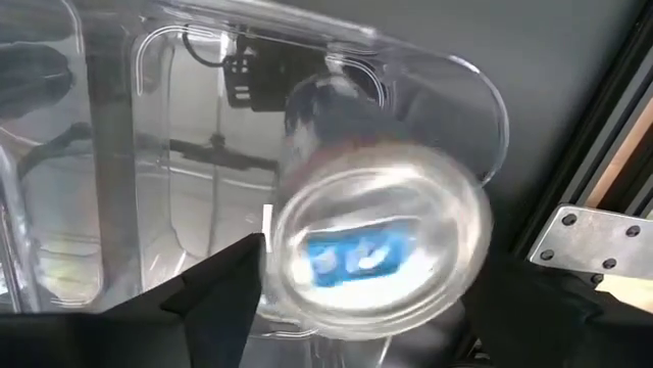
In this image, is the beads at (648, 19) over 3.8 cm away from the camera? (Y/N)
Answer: I can't spot any beads.
what depth is pixel (441, 105) at
Answer: 20.9 cm
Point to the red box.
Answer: I can't find the red box in this picture.
Locate a blue-tabbed can and estimate the distance from the camera (centimeters).
Answer: (372, 250), 9.1 cm
